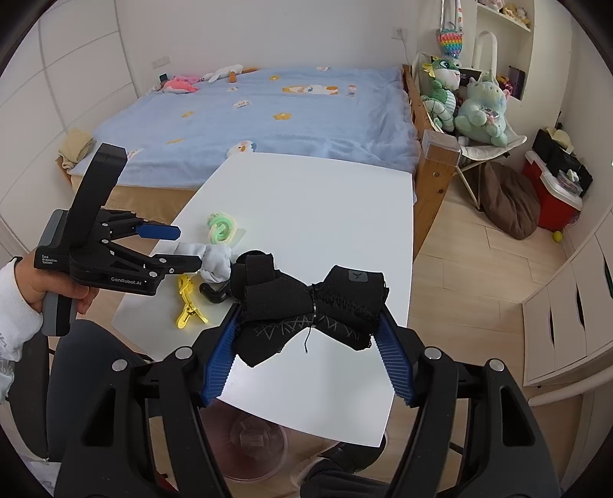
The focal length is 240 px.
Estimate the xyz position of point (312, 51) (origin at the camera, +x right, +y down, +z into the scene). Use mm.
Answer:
(36, -1202, 1065)

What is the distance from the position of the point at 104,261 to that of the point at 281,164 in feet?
1.056

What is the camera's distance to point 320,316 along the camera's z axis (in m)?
0.105

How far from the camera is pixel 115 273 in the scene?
14.0 cm

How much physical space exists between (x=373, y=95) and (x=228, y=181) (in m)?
0.829

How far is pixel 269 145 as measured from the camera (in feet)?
1.745

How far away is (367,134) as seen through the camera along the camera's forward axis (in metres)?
0.583

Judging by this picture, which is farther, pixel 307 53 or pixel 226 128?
pixel 307 53

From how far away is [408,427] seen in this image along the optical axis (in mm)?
478

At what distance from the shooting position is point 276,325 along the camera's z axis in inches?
3.96

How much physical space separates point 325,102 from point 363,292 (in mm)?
909

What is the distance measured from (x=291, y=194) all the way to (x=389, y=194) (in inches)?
5.73

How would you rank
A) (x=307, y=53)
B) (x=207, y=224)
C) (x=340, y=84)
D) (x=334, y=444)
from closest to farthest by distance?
(x=207, y=224), (x=334, y=444), (x=340, y=84), (x=307, y=53)

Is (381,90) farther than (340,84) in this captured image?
No

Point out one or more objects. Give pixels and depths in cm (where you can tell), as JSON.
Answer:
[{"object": "white sock", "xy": [217, 262], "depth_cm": 23.8}, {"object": "blue bed", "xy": [268, 110], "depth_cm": 77.7}, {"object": "clear bin", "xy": [255, 444]}]

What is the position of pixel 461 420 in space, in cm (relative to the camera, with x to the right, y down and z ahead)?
(47.4, 52.7, 45.7)

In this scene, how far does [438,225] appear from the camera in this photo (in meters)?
0.914

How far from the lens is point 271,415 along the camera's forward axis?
170 mm
